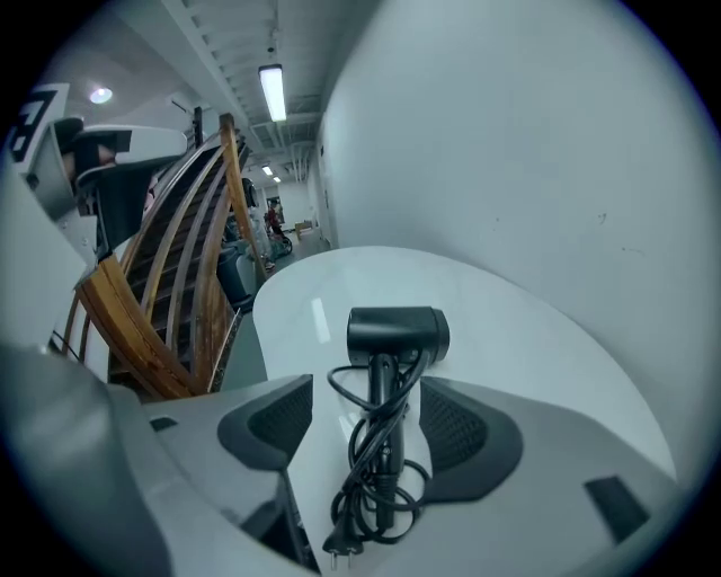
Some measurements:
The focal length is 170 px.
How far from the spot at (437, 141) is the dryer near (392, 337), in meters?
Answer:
0.665 meters
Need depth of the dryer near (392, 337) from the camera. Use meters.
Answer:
0.178 meters
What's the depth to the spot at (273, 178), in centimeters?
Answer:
421.7 centimeters
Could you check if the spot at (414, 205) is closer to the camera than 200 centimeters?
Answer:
yes
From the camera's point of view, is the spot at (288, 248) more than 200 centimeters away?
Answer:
yes
